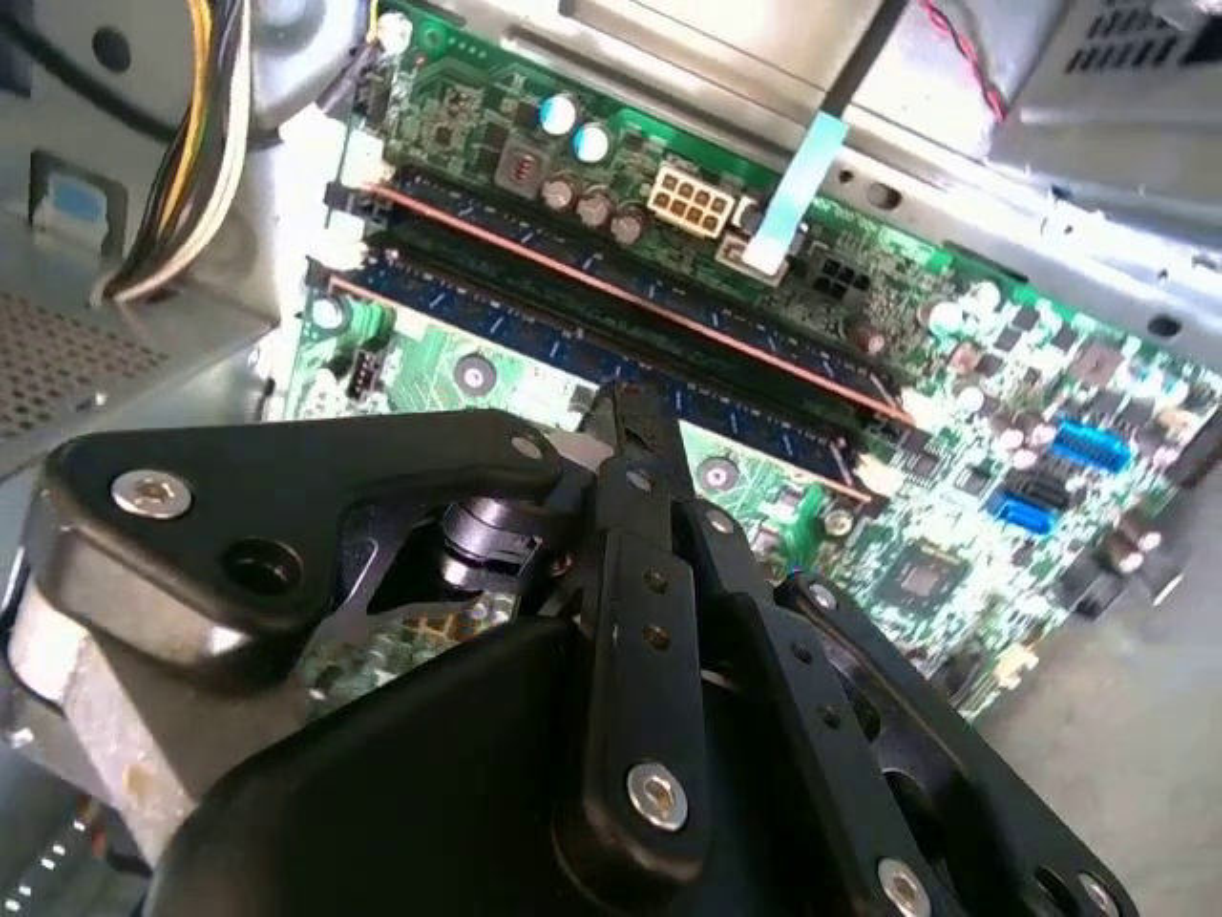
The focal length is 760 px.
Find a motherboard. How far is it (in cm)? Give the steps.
Location: (923, 434)
Endpoints: (333, 200), (1143, 558)
Span in pixels = √((1143 - 333)² + (558 - 200)²) = 886 px
True span ≈ 23.4 cm
Depth = focal length · true span / span in pixels = 760 · 23.4 / 886 = 20.1 cm
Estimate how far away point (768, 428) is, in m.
0.192
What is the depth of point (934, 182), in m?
0.192
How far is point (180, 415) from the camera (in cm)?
18.3
